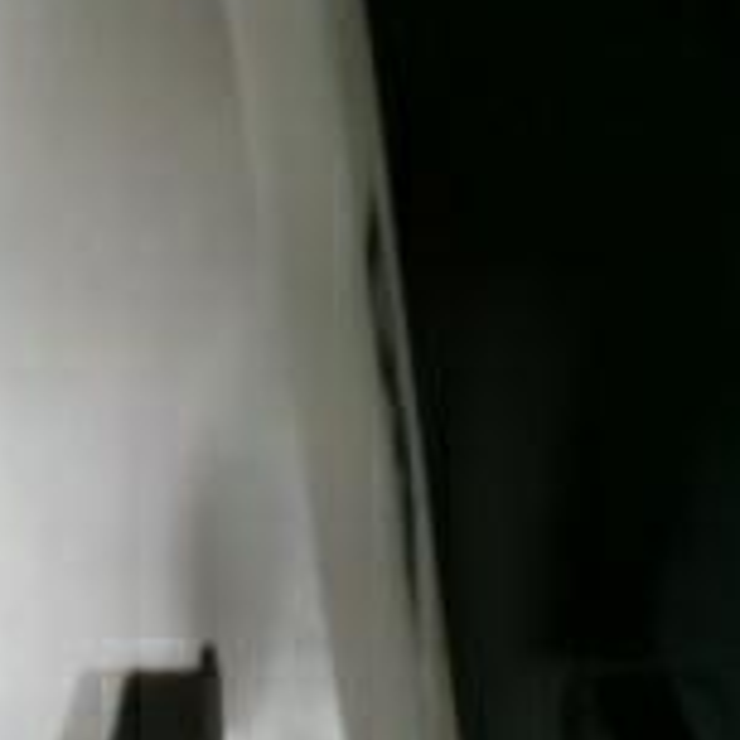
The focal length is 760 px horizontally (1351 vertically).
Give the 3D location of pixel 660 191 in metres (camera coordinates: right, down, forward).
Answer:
(0.031, -0.011, 0.083)

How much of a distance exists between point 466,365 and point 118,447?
41 millimetres

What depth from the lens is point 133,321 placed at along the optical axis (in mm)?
87

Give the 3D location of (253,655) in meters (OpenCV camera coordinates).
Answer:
(-0.013, 0.018, 0.086)

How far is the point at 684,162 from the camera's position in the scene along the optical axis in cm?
8.2

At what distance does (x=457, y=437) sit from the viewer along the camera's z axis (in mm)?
88

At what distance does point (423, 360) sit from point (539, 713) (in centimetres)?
3.2

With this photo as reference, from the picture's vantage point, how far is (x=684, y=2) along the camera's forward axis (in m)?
0.08

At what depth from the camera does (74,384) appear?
89 millimetres

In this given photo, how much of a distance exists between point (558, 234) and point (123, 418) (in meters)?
0.05

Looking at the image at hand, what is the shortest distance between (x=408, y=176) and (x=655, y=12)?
0.03m

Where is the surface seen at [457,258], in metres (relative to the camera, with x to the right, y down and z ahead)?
(0.010, -0.007, 0.085)

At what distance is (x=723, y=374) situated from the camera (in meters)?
0.09

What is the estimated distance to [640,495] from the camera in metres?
0.09

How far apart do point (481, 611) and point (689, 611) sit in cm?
2.5

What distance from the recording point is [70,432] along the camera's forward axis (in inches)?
3.55

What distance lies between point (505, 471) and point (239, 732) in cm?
3.5

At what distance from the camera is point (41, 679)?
98 millimetres
